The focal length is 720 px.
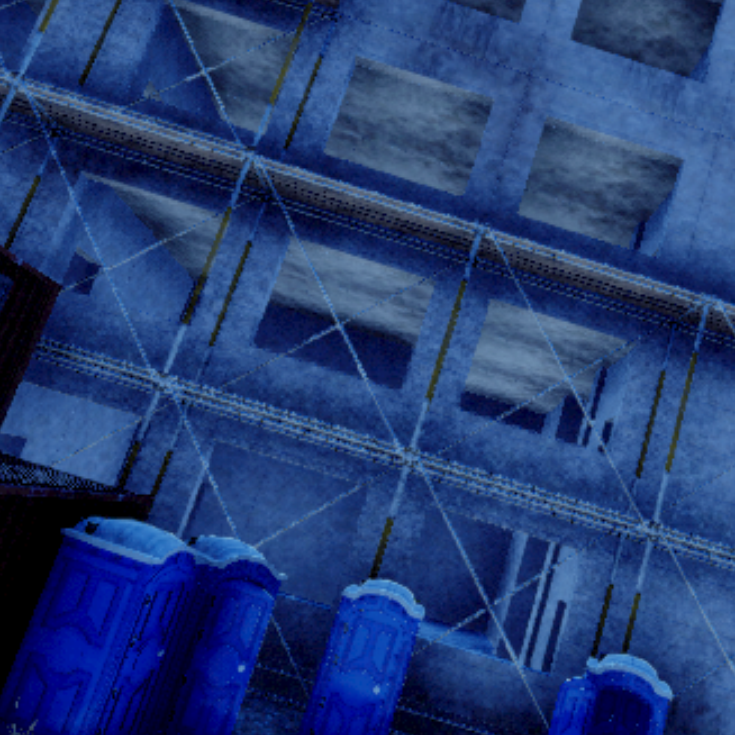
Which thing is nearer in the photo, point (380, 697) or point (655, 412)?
point (380, 697)

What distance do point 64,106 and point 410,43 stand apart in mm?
6493

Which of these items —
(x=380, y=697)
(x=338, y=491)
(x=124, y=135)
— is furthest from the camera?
(x=338, y=491)

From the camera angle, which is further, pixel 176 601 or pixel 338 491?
pixel 338 491

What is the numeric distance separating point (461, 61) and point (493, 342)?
6715 mm

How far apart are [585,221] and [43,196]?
41.3 ft

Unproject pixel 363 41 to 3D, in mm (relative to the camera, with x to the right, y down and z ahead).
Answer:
(7, -6490, 14684)

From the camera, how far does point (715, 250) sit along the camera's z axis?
13.4m

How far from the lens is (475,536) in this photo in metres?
24.2

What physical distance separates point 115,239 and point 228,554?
1019 centimetres

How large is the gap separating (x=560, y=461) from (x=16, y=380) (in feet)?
29.1

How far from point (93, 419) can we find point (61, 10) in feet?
29.7

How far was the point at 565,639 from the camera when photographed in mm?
12094

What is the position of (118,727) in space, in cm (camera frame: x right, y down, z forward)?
(-264, 392, 817)

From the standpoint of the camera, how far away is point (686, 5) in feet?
51.8

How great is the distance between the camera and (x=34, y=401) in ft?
52.7

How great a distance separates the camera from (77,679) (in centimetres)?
784

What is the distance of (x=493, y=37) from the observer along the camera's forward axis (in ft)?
47.8

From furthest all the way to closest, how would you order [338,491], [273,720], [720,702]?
[338,491]
[720,702]
[273,720]

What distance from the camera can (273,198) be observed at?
13858 millimetres

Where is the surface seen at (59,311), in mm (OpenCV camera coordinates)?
(-5403, -981, 13854)

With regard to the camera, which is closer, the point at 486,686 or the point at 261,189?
the point at 486,686

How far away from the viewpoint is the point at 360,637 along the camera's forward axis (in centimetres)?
966
